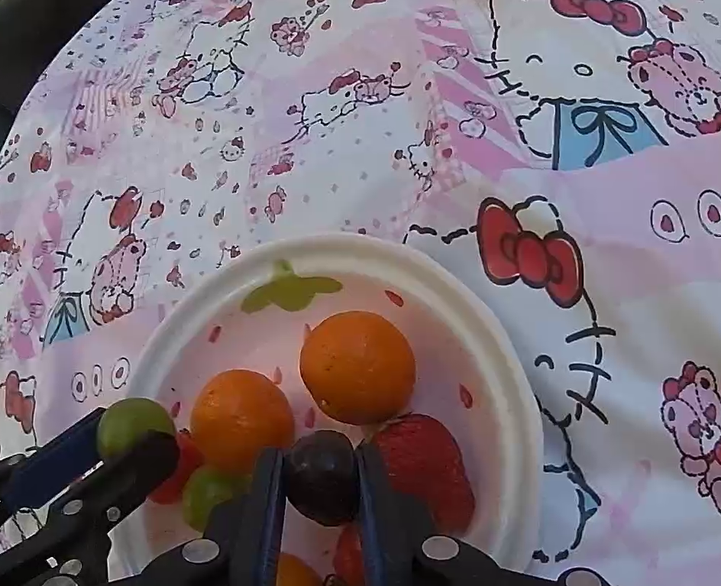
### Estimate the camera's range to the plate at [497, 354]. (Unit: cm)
Approximately 15.4 cm

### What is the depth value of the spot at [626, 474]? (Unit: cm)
Approximately 13.0 cm

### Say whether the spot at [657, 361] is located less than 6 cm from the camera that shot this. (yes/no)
No

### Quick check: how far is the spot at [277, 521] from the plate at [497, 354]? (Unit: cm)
Approximately 9.4 cm

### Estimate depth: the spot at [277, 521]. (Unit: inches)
Approximately 3.5 in

